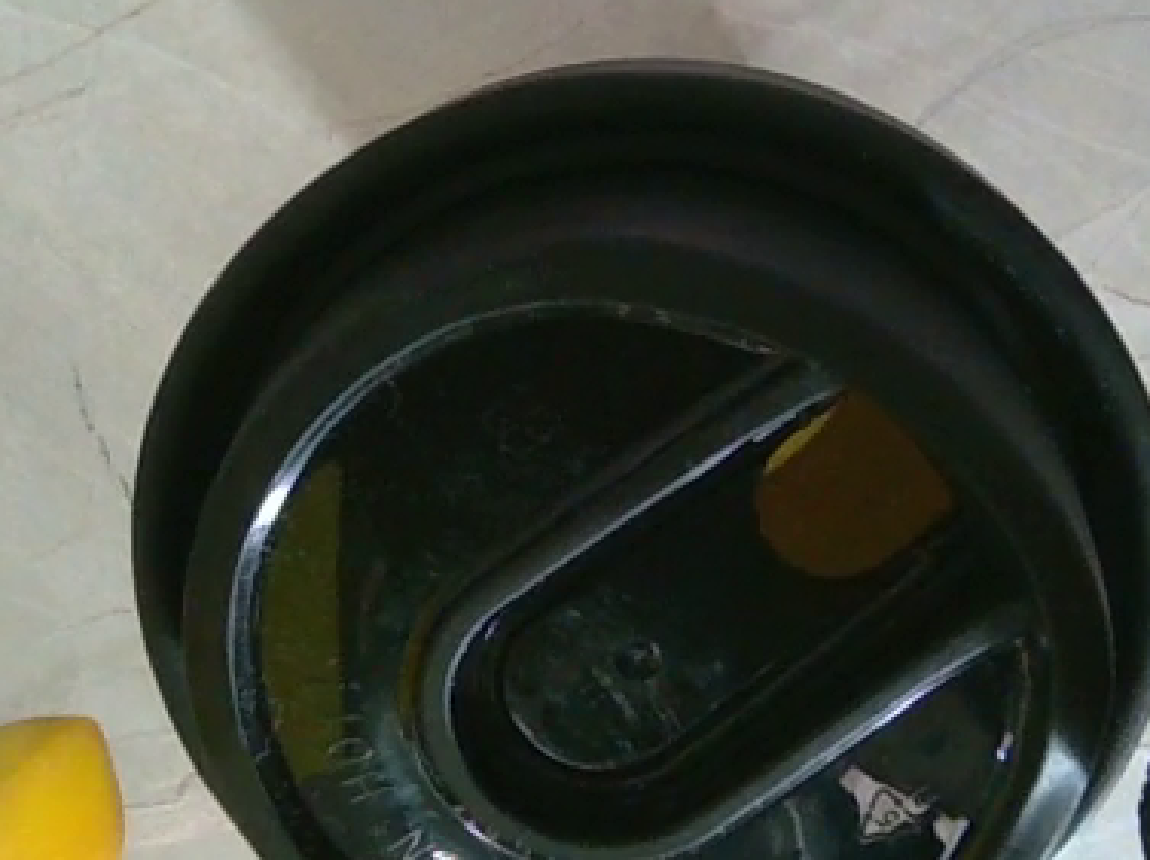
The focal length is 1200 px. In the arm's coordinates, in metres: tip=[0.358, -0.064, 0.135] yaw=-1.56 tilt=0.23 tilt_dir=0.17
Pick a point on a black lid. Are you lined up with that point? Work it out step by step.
Black lid: at (657, 538)
Spot straight below the gripper: (633, 779)
Offset right in the picture ≈ 0.002 m
Offset up in the picture ≈ 0.021 m
Picture right, in the arm's axes = (cos(yaw), sin(yaw)) = (cos(-1.56), sin(-1.56)) = (0.011, -1.000)
Picture up, in the arm's axes = (-sin(yaw), cos(yaw)) = (1.000, 0.011)
Move = offset right × picture right + offset up × picture up = 0.002 × (0.011, -1.000) + 0.021 × (1.000, 0.011) = (0.021, -0.002) m
Goal = tip + move = (0.358, -0.064) + (0.021, -0.002) = (0.379, -0.066) m
Distance to move = √(0.021² + (-0.002)²) = 0.021 m
Lined up (within 0.02 m)? 0.021 ≥ 0.02, so no
